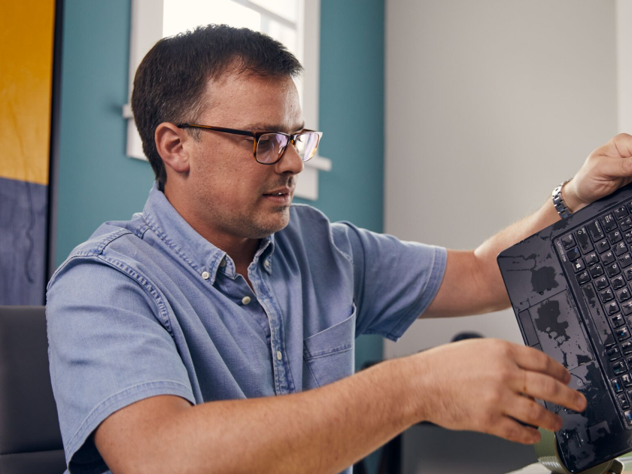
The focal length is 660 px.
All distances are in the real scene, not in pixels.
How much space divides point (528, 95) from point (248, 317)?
2061 millimetres

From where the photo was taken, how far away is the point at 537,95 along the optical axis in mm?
2680

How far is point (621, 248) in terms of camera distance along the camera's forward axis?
0.75m

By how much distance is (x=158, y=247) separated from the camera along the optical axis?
41.7 inches

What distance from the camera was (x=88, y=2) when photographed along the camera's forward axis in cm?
191

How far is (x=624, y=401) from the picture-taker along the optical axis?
0.64 meters

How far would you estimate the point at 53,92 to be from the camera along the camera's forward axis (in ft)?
5.73

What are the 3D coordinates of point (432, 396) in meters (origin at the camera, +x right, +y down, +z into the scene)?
(0.11, 0.15, 0.64)

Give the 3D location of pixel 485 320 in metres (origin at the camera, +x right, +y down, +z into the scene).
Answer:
(0.69, 0.34, 2.66)

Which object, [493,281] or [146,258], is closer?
[146,258]

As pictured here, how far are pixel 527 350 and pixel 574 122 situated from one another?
2.18 m

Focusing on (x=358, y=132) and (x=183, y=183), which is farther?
(x=358, y=132)

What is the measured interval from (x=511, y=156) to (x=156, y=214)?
1975 mm

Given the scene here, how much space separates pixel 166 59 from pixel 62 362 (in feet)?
1.87

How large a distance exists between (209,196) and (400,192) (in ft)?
6.63

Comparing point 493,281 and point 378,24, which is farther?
point 378,24

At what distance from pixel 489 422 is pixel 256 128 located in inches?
25.6

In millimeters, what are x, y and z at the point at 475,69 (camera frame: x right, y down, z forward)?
(704, -737, 2878)

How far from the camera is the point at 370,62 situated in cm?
307

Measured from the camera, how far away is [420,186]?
3.00 meters

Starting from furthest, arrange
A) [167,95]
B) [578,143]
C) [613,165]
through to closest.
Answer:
1. [578,143]
2. [167,95]
3. [613,165]

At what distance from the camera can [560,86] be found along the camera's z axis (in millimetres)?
2612

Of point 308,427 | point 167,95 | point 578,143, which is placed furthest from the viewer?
point 578,143
